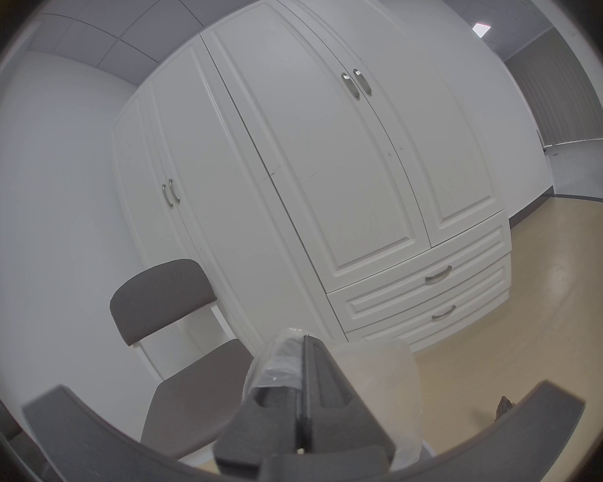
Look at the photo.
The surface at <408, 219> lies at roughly 511 mm from the camera.
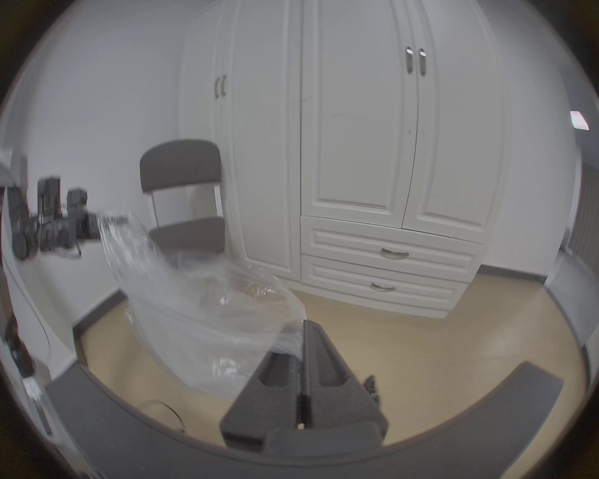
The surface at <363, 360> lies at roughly 511 mm from the camera.
